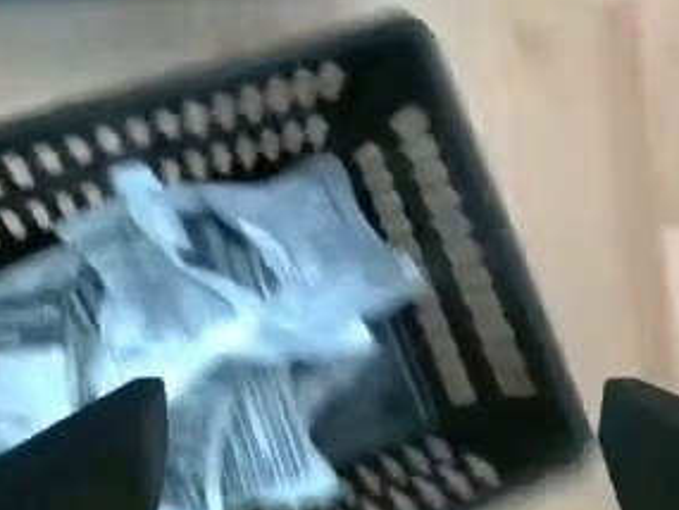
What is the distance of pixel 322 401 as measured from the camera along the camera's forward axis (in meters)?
0.204

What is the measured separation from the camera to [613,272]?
9.68 inches

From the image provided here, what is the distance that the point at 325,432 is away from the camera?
20.7cm

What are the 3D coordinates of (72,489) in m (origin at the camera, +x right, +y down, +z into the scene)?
(-0.026, 0.023, 0.073)

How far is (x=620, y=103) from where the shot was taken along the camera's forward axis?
0.258 meters

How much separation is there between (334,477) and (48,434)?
10.9 cm

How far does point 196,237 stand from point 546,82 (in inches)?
5.13

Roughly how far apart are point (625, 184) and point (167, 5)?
0.504 feet

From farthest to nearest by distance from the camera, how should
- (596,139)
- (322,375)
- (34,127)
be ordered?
(596,139) → (322,375) → (34,127)

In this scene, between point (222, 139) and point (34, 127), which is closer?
point (34, 127)

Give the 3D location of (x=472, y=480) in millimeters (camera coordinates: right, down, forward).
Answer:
(30, 51, 175)

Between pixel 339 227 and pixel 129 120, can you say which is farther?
pixel 339 227

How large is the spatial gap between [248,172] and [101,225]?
1.75 inches

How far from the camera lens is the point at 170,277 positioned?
17.3cm

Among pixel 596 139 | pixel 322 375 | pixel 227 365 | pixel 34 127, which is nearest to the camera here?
pixel 34 127

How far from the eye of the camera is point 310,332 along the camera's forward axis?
0.634 feet

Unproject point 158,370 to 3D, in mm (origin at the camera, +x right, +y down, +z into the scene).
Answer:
(-40, 25, 167)

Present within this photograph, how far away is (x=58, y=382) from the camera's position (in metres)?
0.166

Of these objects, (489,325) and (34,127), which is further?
(489,325)

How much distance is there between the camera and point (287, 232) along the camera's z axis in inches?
7.82

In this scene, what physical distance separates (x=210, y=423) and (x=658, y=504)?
0.356 ft

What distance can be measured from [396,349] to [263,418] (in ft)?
0.164

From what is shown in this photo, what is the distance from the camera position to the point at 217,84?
0.172m
